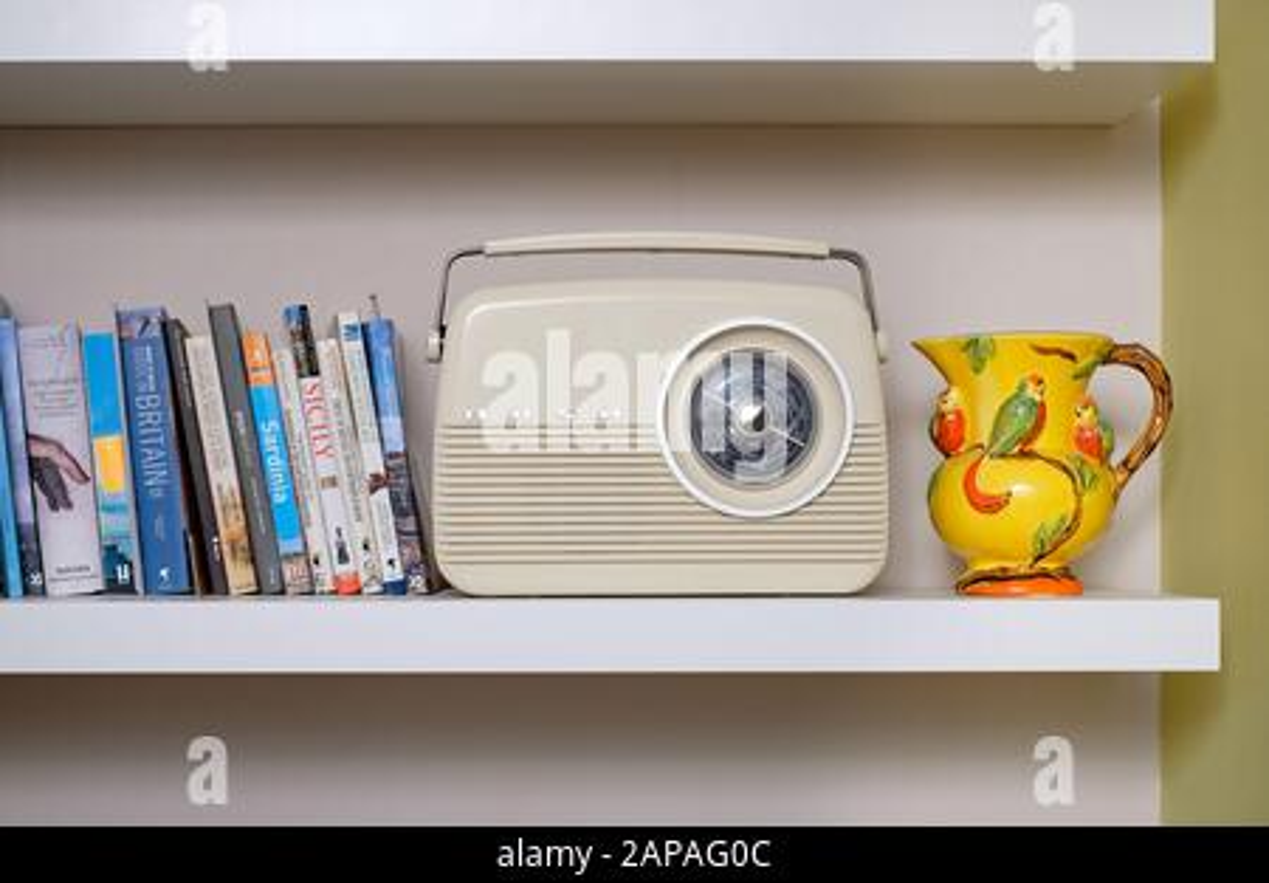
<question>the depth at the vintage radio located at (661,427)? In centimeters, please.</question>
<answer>Roughly 181.9 cm from the viewpoint.</answer>
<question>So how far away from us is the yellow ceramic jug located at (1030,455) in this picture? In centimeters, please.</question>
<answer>187.0 cm, roughly.</answer>
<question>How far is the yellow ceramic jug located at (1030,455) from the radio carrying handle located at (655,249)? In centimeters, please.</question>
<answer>Roughly 32.2 cm in a straight line.</answer>
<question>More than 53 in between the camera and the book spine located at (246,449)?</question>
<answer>Yes</answer>
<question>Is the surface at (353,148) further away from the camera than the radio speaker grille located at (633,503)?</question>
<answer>Yes</answer>
